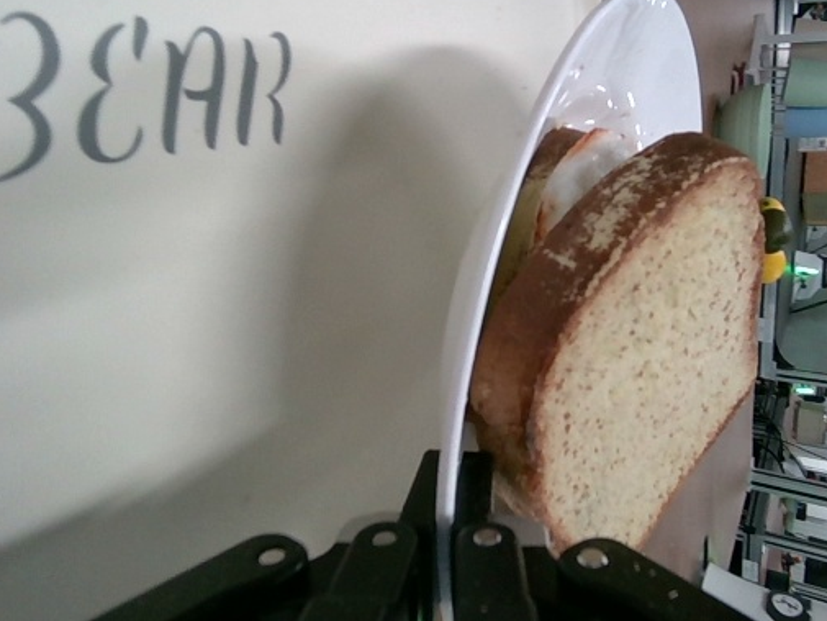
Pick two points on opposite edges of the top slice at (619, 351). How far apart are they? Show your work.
Physical span ≈ 9.8 cm
Edge pixels: (521, 497), (748, 161)
Span in the image = √((748 − 521)² + (497 − 161)²) = 405 px
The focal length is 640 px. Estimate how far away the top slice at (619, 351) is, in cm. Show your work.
Distance from the camera = focal length × physical span / span in the image = 640 × 9.8 / 405 = 15.5 cm
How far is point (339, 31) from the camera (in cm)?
19.4
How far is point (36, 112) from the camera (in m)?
0.12
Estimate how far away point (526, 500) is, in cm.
14.1
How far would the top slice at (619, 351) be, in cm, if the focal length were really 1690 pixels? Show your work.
Distance from the camera = focal length × physical span / span in the image = 1690 × 9.8 / 405 = 40.9 cm
